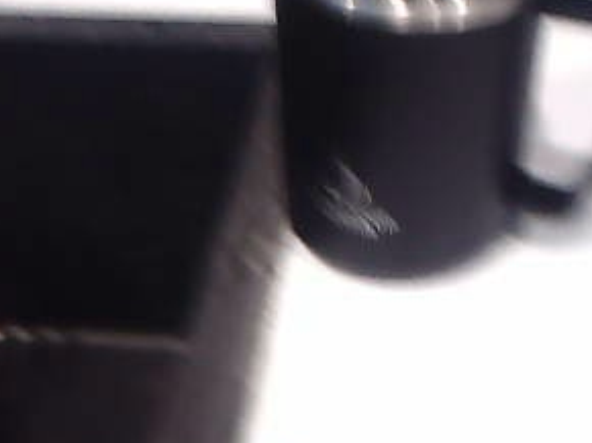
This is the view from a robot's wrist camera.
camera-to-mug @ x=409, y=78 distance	24.9 centimeters
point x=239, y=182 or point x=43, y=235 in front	point x=239, y=182
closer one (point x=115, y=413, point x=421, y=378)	point x=421, y=378
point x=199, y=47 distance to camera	41.2 centimeters
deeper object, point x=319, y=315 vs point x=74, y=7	point x=74, y=7
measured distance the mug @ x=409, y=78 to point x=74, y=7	25.3 centimeters
